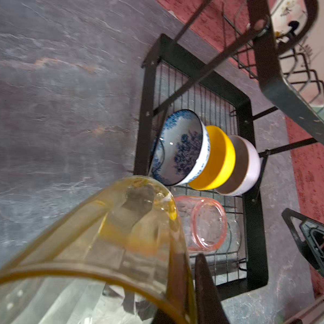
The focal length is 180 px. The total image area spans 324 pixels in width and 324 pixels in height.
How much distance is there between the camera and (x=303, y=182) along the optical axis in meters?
0.673

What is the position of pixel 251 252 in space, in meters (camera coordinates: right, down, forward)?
(0.195, 0.182, 0.370)

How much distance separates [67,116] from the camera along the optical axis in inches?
11.33

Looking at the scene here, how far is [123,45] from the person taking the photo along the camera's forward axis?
367 mm

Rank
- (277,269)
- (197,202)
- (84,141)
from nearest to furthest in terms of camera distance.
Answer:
(197,202)
(84,141)
(277,269)

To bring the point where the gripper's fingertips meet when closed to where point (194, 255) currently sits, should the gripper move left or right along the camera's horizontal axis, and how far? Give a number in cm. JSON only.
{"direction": "right", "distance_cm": 3.3}

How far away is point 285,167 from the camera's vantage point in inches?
24.39

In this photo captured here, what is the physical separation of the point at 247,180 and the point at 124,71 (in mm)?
292

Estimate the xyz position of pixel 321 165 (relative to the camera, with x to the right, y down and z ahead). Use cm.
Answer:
(62.5, 1.3, 62.9)

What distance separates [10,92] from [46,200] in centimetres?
13.6

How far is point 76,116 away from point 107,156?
0.229 feet

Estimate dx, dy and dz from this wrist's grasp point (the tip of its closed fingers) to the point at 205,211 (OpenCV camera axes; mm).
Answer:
(44, 9, 139)

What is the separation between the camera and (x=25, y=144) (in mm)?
255

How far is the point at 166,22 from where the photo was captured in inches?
17.72

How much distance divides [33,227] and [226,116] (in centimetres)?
46.0

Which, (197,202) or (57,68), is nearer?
(197,202)

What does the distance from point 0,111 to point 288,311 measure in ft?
2.341

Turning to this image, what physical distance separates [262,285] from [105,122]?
39.5cm

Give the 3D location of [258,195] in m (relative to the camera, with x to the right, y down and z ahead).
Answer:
(0.219, 0.071, 0.383)

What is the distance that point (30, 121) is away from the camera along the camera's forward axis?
0.868 ft

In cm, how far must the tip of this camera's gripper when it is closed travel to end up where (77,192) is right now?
21.9

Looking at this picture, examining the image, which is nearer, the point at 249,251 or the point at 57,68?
the point at 57,68

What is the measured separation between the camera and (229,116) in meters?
0.499

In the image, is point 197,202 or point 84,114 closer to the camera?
point 197,202

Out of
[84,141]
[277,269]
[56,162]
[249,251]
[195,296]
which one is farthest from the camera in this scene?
[277,269]

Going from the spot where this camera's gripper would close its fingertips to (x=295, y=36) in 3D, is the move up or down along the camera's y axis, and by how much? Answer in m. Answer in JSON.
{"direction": "up", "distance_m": 0.130}

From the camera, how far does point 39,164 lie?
258mm
